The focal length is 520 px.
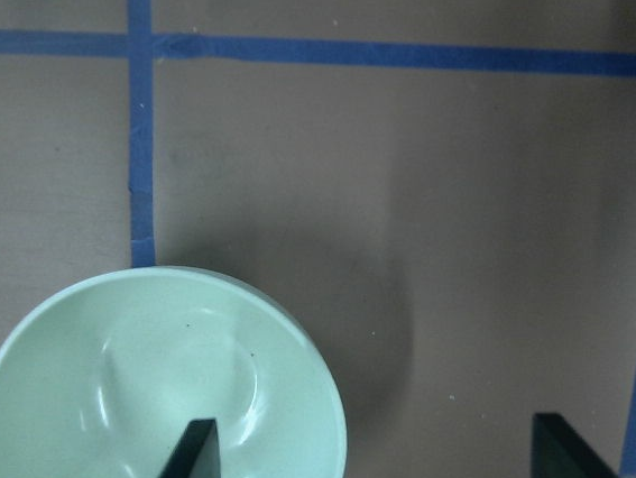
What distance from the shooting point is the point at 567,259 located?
230mm

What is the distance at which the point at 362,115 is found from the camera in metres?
0.22

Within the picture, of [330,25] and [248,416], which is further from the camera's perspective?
[248,416]

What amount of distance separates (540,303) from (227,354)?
143mm

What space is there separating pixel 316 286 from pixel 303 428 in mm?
60

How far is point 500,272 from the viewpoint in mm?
232

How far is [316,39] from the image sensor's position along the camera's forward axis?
217 mm

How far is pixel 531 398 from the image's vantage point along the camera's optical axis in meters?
0.24

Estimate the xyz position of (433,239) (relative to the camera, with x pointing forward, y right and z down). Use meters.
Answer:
(0.231, 0.051, 0.000)

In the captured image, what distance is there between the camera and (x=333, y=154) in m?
0.23

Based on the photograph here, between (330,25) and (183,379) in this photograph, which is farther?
(183,379)

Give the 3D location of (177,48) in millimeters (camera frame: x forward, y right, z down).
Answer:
(219, -58, -79)

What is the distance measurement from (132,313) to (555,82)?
20.5 cm

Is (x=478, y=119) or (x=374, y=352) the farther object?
(x=374, y=352)

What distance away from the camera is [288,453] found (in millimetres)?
223

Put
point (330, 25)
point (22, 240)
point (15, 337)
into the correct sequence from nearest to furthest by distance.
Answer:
point (15, 337)
point (330, 25)
point (22, 240)

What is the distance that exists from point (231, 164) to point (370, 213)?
6.4 cm

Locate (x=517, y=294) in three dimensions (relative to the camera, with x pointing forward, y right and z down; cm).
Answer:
(23.4, 9.0, 2.5)

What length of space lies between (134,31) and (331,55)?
0.270 feet

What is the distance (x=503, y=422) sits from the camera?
245 mm

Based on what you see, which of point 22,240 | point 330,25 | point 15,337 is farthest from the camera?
point 22,240

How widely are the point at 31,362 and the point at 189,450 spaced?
11.1cm

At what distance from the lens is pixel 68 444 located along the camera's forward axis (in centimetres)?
22.2
